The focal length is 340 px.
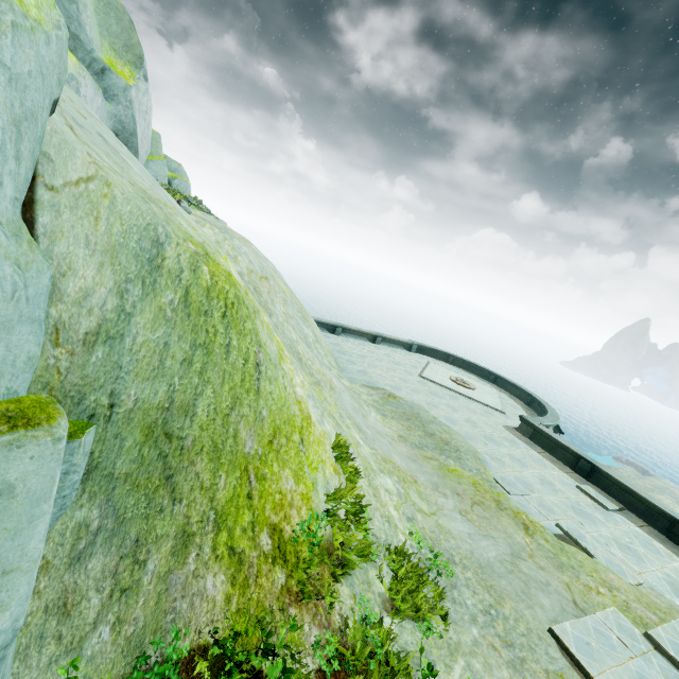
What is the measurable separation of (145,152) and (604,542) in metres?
25.0

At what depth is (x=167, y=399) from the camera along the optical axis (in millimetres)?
3838

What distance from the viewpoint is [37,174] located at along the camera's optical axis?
10.3 ft

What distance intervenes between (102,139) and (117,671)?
18.8 ft

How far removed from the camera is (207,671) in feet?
11.4

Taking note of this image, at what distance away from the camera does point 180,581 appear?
3576 millimetres

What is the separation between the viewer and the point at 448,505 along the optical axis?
9172 mm

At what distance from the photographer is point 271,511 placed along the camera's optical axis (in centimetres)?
457

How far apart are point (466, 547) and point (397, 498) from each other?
1.88 m

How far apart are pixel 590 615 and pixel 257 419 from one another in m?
8.20

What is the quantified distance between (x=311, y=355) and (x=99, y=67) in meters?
14.5

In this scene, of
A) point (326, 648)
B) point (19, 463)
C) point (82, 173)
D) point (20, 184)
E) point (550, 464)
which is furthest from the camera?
point (550, 464)

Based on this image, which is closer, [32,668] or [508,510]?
[32,668]

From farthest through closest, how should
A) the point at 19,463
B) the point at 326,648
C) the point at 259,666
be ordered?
the point at 326,648, the point at 259,666, the point at 19,463

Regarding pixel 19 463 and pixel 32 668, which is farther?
pixel 32 668

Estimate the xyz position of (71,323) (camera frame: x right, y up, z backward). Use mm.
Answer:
(-2608, 160, -3305)

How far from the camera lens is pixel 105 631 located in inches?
127

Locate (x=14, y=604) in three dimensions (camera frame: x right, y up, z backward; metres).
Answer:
(-1.96, -1.60, -2.05)

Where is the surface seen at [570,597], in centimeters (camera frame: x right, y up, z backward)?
(509, -570, -749)

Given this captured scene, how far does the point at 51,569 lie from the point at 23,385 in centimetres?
171

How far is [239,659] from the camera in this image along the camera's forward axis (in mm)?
3396

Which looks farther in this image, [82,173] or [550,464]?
[550,464]

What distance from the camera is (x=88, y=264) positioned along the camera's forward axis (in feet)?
11.1
